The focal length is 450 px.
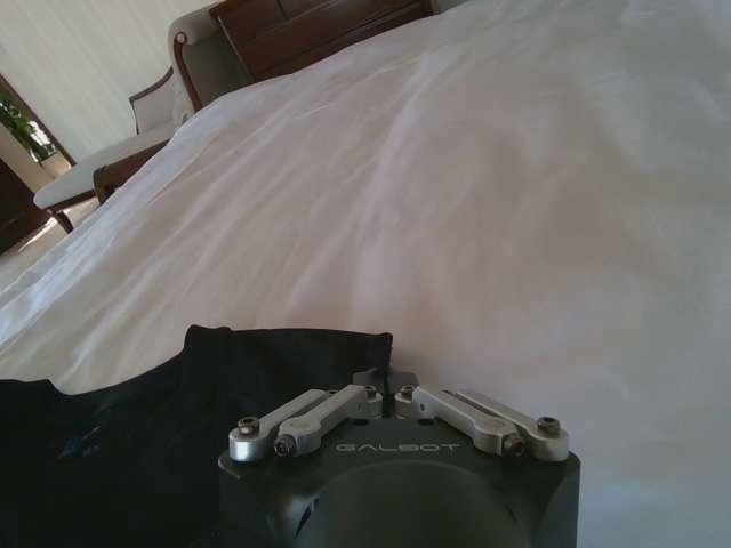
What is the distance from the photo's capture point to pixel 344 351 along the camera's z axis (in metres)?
0.25

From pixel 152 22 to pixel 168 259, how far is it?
3.32 meters

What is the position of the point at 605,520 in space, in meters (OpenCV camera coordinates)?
(0.086, 0.085, 0.155)

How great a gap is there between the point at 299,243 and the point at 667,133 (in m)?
0.28

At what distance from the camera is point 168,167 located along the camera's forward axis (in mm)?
820

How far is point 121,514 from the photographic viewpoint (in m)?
0.23

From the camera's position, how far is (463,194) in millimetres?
334

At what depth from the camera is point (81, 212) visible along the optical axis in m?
3.65

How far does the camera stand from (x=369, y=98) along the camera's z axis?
0.64 metres

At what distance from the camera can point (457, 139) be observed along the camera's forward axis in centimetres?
40.4

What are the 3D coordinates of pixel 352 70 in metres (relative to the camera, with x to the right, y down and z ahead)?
(-0.015, -0.388, 0.828)

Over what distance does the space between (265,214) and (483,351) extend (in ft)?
1.01

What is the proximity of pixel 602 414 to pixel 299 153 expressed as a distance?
1.575 ft

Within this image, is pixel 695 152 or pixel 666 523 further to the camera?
pixel 695 152

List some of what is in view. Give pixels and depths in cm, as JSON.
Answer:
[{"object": "black cloth", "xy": [286, 348], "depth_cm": 26.6}]

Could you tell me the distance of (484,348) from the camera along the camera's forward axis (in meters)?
0.23

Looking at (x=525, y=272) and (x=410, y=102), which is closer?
(x=525, y=272)

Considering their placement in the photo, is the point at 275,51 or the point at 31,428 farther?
the point at 275,51
